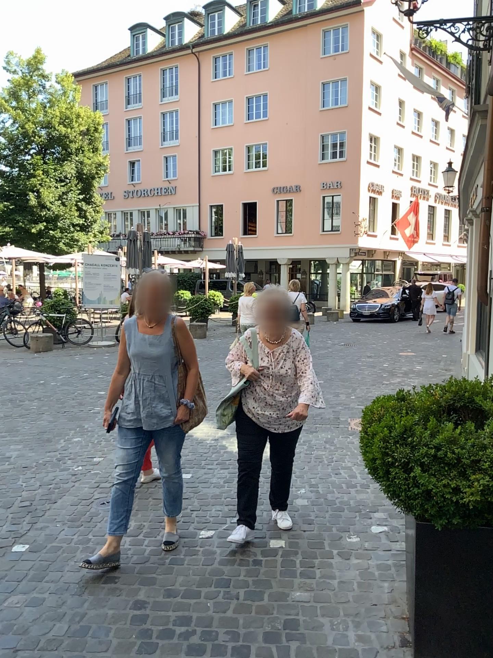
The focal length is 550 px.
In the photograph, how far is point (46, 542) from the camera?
3.36 m

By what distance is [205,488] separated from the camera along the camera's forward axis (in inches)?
164

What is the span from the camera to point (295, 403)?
11.0 ft

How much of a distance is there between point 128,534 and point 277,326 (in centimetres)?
159

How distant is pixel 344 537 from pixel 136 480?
4.29 feet

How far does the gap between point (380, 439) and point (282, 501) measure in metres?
1.36

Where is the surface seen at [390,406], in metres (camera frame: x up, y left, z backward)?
(-0.34, -0.62, -2.39)

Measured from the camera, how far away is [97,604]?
2.69 meters

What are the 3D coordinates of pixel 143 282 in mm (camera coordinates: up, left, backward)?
(247, 579, -3053)

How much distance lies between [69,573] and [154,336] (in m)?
1.37

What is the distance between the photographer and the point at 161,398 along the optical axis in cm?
311

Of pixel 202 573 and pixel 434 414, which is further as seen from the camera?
pixel 202 573

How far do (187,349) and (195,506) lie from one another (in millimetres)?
1265

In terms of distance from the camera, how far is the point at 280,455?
3418 mm

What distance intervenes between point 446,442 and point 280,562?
56.1 inches

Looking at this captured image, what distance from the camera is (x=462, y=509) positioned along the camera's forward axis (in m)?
2.12

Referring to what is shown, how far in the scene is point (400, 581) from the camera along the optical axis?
2.85m

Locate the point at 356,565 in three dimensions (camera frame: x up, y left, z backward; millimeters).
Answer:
(-1305, -599, -2998)

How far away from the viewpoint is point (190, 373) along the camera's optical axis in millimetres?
3201
